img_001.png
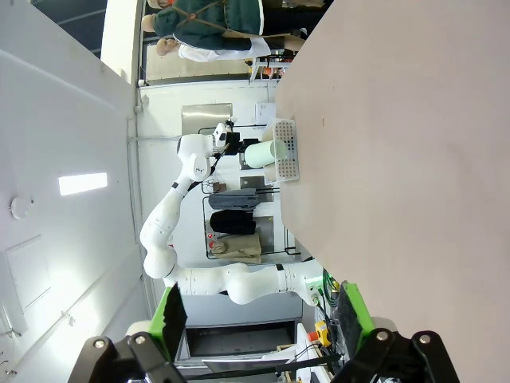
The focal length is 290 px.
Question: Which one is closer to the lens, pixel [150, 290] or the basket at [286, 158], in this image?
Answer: basket at [286, 158]

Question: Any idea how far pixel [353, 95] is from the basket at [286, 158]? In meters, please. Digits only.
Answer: 0.405

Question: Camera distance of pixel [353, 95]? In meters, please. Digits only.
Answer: 0.467

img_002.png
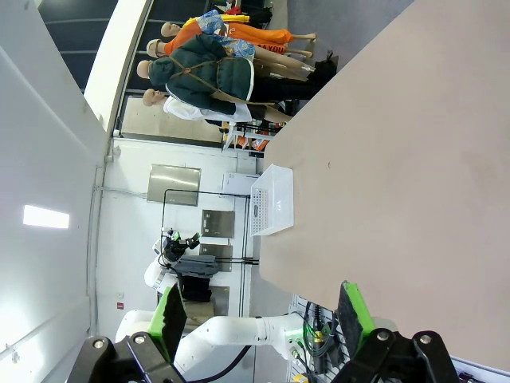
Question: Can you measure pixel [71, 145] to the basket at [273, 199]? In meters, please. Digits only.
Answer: 2.574

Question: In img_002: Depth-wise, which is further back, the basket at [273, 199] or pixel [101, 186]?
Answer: pixel [101, 186]

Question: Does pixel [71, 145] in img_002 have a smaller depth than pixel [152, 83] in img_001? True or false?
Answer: true

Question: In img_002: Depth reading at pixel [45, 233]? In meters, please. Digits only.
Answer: 2.220

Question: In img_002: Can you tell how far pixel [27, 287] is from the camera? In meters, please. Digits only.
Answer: 1.839

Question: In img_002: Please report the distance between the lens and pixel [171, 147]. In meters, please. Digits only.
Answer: 4.221

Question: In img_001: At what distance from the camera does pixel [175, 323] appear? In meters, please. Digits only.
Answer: 0.112

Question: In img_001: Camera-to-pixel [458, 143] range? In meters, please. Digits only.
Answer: 0.236

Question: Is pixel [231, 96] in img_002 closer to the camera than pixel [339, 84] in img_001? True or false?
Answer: false

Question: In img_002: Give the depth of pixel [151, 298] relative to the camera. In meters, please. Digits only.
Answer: 3.910

